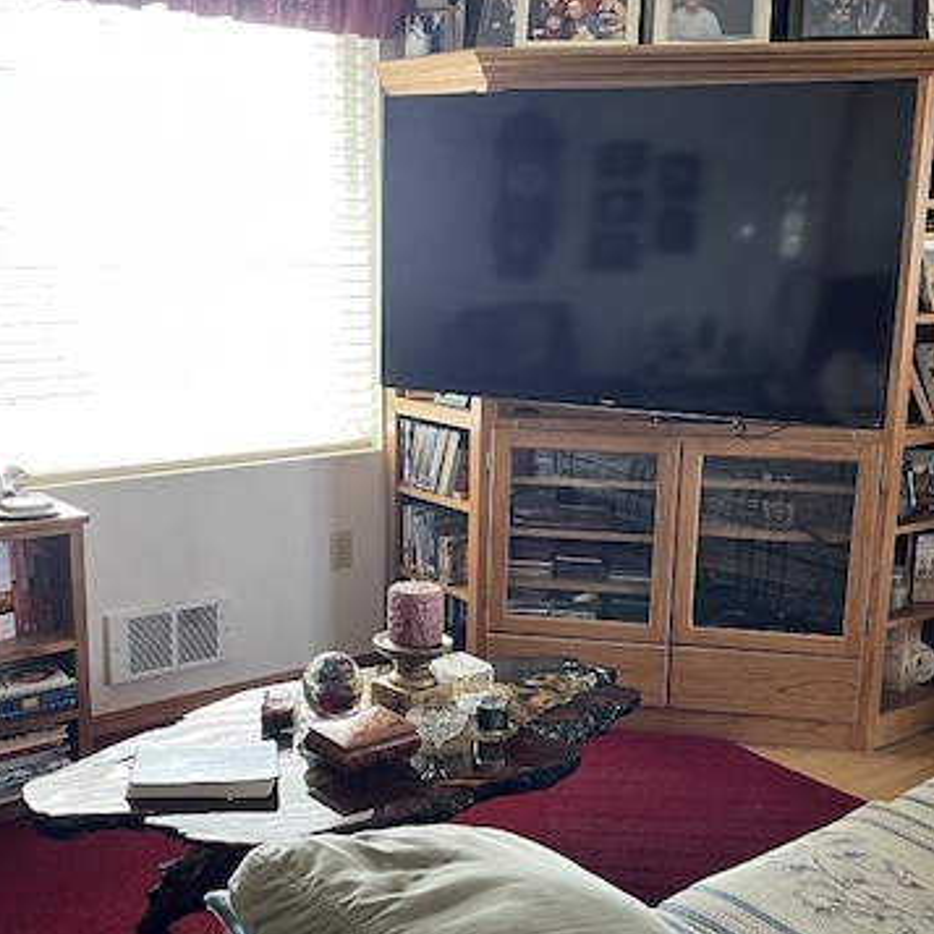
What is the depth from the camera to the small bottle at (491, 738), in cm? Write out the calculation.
Edges: (493, 695), (489, 771)
Actual size parallel to the image plane ≈ 13.6 cm
Size in the image = √((493 - 489)² + (771 - 695)²) = 76 px
Focal length ≈ 1300 px
Distance = focal length × actual size / size in the image = 1300 × 13.6 / 76 = 232.6 cm
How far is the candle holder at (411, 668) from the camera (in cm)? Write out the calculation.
Edges: (385, 632), (385, 707)
Actual size parallel to the image plane ≈ 14.1 cm
Size in the image = 707 - 632 = 75 px
Distance = focal length × actual size / size in the image = 1300 × 14.1 / 75 = 244.4 cm
